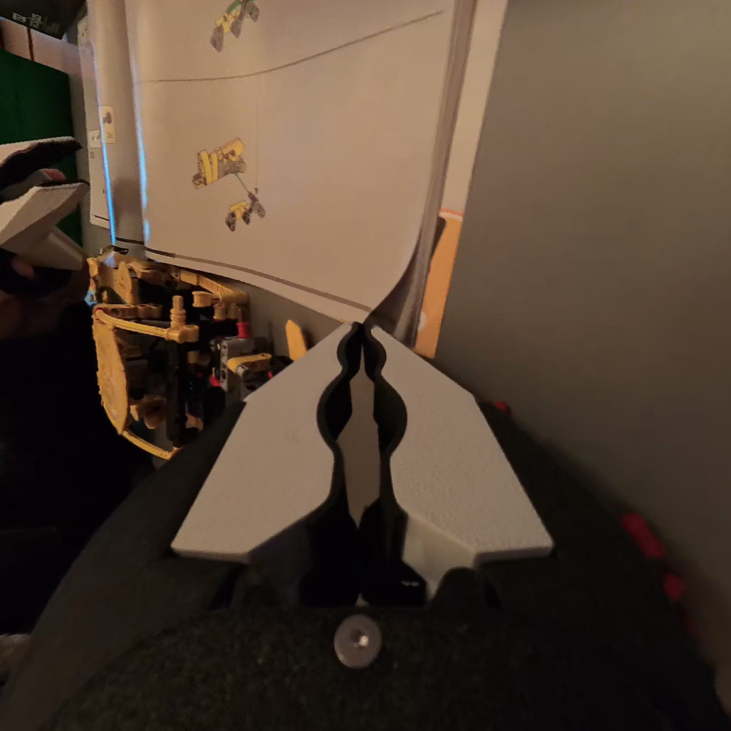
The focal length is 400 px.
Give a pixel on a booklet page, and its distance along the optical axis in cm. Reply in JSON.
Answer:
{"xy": [303, 126], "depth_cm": 17.8}

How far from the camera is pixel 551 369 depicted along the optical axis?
115 mm

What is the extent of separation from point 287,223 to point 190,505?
0.518 feet

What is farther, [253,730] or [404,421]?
[404,421]

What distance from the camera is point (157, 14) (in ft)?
0.711

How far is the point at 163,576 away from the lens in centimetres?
6.0

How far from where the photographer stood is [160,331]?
209 millimetres

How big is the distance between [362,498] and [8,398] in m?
0.368

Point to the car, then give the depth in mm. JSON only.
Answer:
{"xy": [150, 356], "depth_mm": 254}

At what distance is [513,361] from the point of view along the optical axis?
0.123 meters

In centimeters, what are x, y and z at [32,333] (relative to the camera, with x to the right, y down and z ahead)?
(-28.9, -2.8, 34.3)

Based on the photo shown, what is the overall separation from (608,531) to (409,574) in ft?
0.356

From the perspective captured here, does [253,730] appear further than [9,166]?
No

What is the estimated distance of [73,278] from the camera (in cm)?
32.7

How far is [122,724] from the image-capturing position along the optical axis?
0.140 feet

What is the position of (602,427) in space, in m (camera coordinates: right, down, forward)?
(0.064, 0.017, 0.107)

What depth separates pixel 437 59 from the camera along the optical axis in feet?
0.414

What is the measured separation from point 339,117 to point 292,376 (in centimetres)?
11.7

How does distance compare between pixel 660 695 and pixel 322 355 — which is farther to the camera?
pixel 322 355
